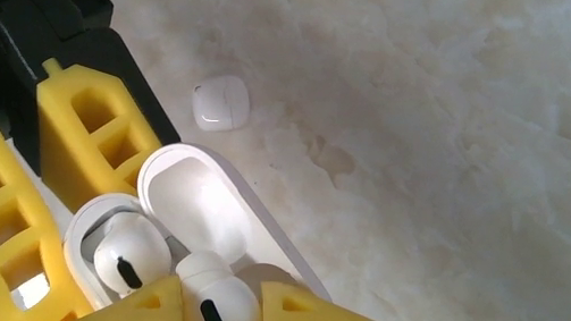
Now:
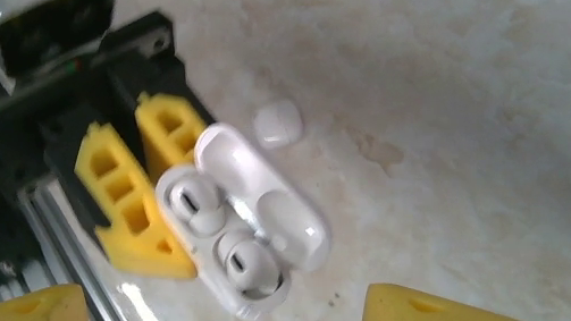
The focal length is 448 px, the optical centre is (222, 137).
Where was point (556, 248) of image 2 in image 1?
[488, 292]
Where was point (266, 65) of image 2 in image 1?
[217, 28]
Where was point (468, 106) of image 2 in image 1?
[429, 124]
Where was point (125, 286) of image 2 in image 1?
hidden
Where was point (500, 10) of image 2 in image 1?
[477, 27]
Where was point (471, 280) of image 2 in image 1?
[401, 315]
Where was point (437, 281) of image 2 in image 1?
[367, 312]
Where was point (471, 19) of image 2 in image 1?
[447, 30]
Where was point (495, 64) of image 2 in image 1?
[463, 84]
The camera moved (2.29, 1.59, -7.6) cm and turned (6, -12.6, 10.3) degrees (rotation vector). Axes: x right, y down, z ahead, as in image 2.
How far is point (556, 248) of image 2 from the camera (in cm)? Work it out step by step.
In image 1: (488, 292)
Lens distortion: small
With the camera's turn undone = (488, 292) rotated by (-6, 12.6, -10.3) degrees = (697, 310)
Shift in x = 697 - 556 = 141 px
Pixels from centre = 697 - 222 = 475 px
Depth = (focal length * move right - pixels from centre * move ahead) / shift = (448 * 2.29 - 475 * (-7.6)) / 141 = (1025.92 - (-3610)) / 141 = 4635.92 / 141 = 32.9 cm
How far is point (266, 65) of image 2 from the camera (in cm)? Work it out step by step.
In image 1: (217, 28)
Lens distortion: small
With the camera's turn undone = (217, 28) rotated by (-6, 12.6, -10.3) degrees = (300, 69)
Shift in x = 300 - 266 = 34 px
Pixels from centre = 300 - 222 = 78 px
Depth = (focal length * move right - pixels from centre * move ahead) / shift = (448 * 2.29 - 78 * (-7.6)) / 34 = (1025.92 - (-592.8)) / 34 = 1618.72 / 34 = 47.6 cm
